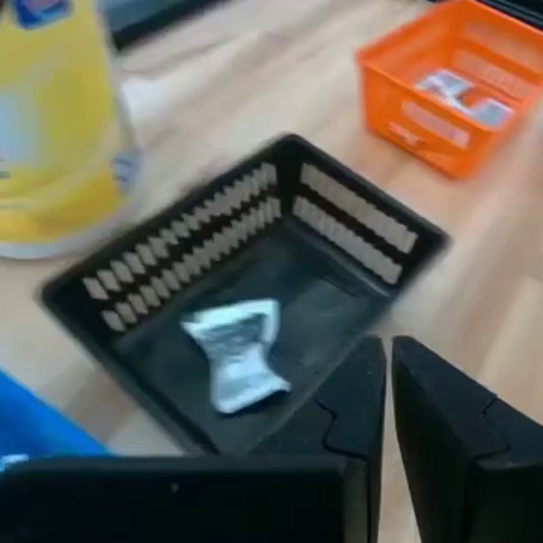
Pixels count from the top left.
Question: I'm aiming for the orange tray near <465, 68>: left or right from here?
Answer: Right

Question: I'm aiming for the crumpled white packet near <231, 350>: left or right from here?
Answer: Left

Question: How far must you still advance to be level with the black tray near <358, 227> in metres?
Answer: About 0.176 metres

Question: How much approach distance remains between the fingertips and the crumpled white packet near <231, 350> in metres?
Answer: About 0.124 metres

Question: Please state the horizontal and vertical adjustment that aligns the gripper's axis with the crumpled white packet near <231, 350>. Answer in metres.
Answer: Left 0.069 metres, down 0.065 metres

